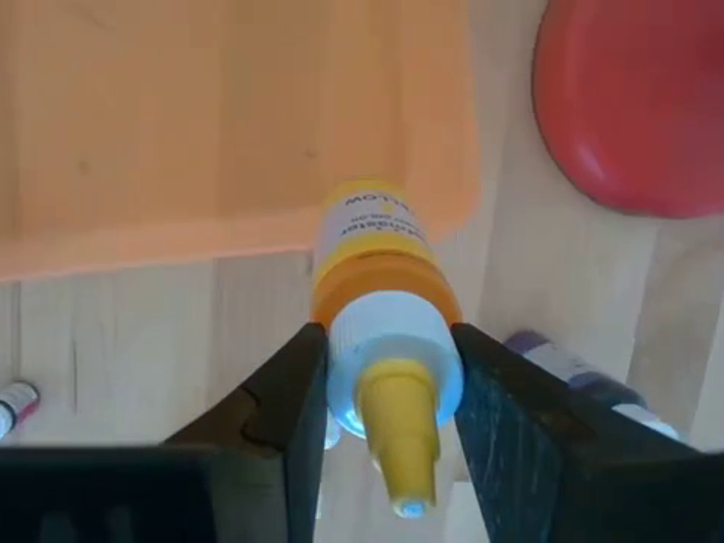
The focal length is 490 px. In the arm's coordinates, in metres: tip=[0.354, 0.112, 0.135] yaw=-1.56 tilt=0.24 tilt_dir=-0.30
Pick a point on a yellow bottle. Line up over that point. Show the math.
Yellow bottle: at (376, 240)
Where the gripper would land: (380, 354)
Offset right in the image ≈ 0.001 m
Offset up in the image ≈ 0.024 m
Image right, in the arm's axes = (cos(yaw), sin(yaw)) = (cos(-1.56), sin(-1.56)) = (0.011, -1.000)
Image up, in the arm's axes = (-sin(yaw), cos(yaw)) = (1.000, 0.011)
Move = offset right × image right + offset up × image up = 0.001 × (0.011, -1.000) + 0.024 × (1.000, 0.011) = (0.024, -0.001) m
Goal = tip + move = (0.354, 0.112) + (0.024, -0.001) = (0.378, 0.111) m
Distance to move = √(0.024² + (-0.001)²) = 0.024 m
Lined up before moving (within 0.02 m)? 0.024 ≥ 0.02, so no
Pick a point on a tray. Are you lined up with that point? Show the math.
Tray: at (153, 136)
Where the gripper would land: (380, 354)
Offset right in the image ≈ -0.087 m
Offset up in the image ≈ 0.066 m
Image right, in the arm's axes = (cos(yaw), sin(yaw)) = (cos(-1.56), sin(-1.56)) = (0.011, -1.000)
Image up, in the arm's axes = (-sin(yaw), cos(yaw)) = (1.000, 0.011)
Move = offset right × image right + offset up × image up = -0.087 × (0.011, -1.000) + 0.066 × (1.000, 0.011) = (0.065, 0.088) m
Goal = tip + move = (0.354, 0.112) + (0.065, 0.088) = (0.419, 0.200) m
Distance to move = √(0.065² + 0.088²) = 0.109 m
Lined up (within 0.02 m)? 0.109 ≥ 0.02, so no
